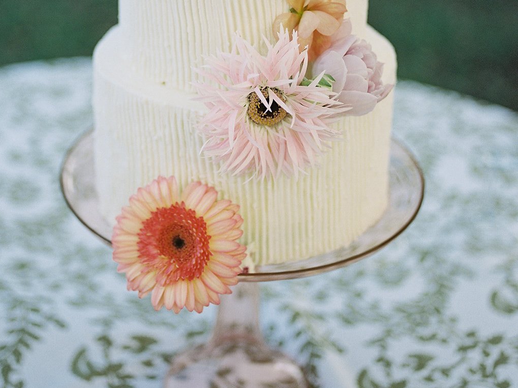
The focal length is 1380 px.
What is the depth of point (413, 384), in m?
1.013
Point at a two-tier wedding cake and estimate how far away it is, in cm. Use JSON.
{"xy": [240, 48], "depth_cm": 84.3}
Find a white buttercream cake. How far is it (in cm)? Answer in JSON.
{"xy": [201, 22], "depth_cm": 87.3}
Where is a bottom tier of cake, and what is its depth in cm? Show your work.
Position in the image: (264, 205)
Endpoints: (95, 124), (387, 200)
Size in the image = sqrt((387 - 95)^2 + (200 - 124)^2) = 302 px
Actual size ≈ 19.8 cm
Distance from the camera = focal length * actual size / size in the image = 1380 * 19.8 / 302 = 90.5 cm
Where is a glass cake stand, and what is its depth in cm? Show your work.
Position in the image: (236, 336)
Endpoints: (165, 375), (422, 194)
Size in the image = sqrt((422 - 165)^2 + (375 - 194)^2) = 314 px
Actual size ≈ 23.2 cm
Distance from the camera = focal length * actual size / size in the image = 1380 * 23.2 / 314 = 102.0 cm
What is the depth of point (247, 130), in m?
0.837
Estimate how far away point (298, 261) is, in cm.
91.2
